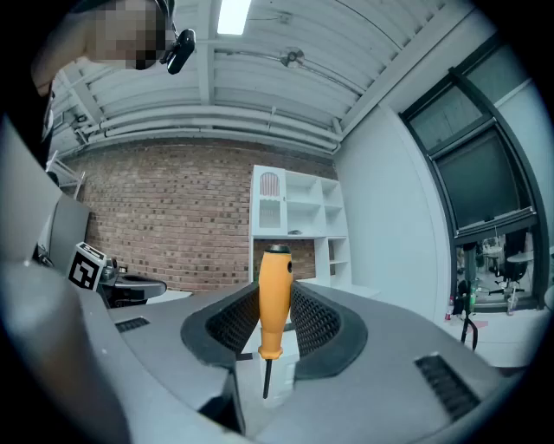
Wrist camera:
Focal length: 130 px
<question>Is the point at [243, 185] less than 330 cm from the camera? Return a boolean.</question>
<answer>true</answer>
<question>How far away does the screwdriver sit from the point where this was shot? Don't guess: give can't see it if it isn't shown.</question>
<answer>8 cm</answer>
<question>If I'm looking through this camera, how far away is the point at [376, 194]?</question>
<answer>123 cm</answer>
